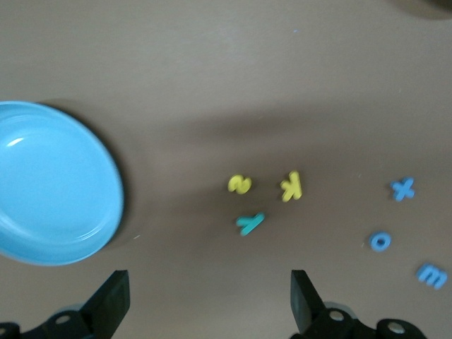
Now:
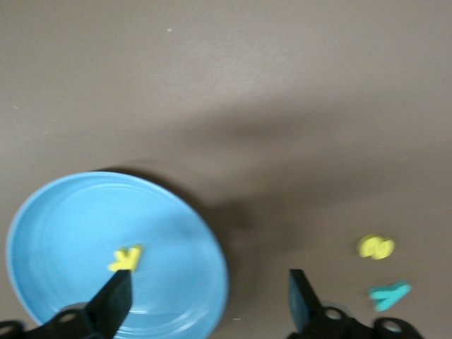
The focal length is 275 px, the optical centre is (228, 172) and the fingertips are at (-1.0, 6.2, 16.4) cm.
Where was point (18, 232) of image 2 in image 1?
out of view
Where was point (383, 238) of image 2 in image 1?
[244, 178]
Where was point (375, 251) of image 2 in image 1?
[238, 186]
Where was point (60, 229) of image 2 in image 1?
out of view
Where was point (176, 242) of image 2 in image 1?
[87, 165]
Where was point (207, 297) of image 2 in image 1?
[110, 209]
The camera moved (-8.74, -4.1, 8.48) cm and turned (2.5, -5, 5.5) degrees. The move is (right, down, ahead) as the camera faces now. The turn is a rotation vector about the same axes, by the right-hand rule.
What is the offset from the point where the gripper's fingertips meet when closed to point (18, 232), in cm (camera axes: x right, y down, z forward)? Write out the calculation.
Same point in image 1: out of view, so can't triangulate
Depth ≈ 23.6 cm
Right of the camera ≈ -18.3 cm
Down from the camera ≈ 5.2 cm
From the fingertips = (right, down, depth) - fingertips = (-18.3, 5.2, 23.6) - (-1.0, 6.2, 16.4) = (-17.3, -1.0, 7.2) cm
Between the fingers? no
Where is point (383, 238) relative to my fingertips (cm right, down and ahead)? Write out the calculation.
Same point in image 1: (244, 178)
Lens distortion: small
Corrected for the turn = (244, 178) rotated by (-2.5, 5, -5.5) degrees = (269, 187)
Disparity in x = 269 - 383 = -114 px
Pixels from centre = 269 - 228 = 41 px
Depth = (focal length * move right - pixels from centre * move ahead) / disparity = (275 * (-8.74) - 41 * 8.48) / (-114) = (-2403.5 - 347.68) / (-114) = -2751.18 / (-114) = 24.1 cm
Right of the camera ≈ 13.8 cm
Down from the camera ≈ 5.8 cm
From the fingertips = (right, down, depth) - fingertips = (13.8, 5.8, 24.1) - (-1.0, 6.2, 16.4) = (14.8, -0.4, 7.7) cm
Between the fingers? no
